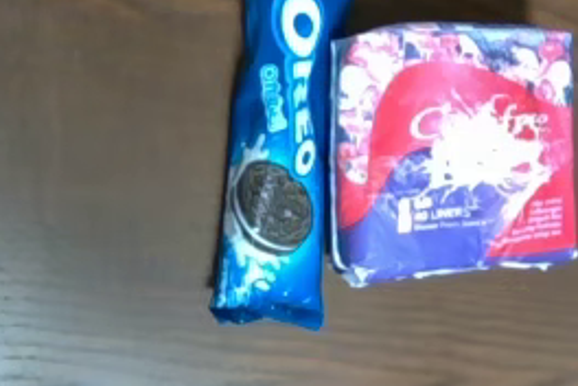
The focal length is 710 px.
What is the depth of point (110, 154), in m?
0.344
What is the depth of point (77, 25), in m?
0.333
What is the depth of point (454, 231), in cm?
34.6
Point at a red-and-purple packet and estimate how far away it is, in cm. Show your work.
Position in the image: (452, 93)
Endpoints: (450, 26), (455, 271)
Apparent span = √((455 - 450)² + (271 - 26)²) = 245 px
True span ≈ 11.9 cm
Distance from the camera = focal length × true span / apparent span = 710 × 11.9 / 245 = 34.5 cm
